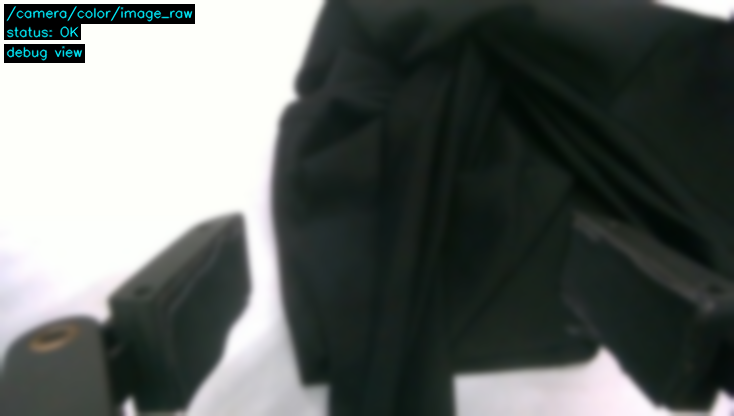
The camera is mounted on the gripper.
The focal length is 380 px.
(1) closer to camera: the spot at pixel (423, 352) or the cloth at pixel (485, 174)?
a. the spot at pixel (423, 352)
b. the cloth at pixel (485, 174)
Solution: a
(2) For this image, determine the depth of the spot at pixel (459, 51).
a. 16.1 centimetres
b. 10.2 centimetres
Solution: a
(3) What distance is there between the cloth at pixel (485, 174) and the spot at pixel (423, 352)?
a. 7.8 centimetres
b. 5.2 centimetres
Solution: a
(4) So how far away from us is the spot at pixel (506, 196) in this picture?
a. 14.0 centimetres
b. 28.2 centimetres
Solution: a
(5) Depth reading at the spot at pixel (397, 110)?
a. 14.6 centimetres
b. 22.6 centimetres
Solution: a
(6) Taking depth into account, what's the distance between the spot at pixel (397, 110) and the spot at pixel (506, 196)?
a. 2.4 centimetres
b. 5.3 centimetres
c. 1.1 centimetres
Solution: b
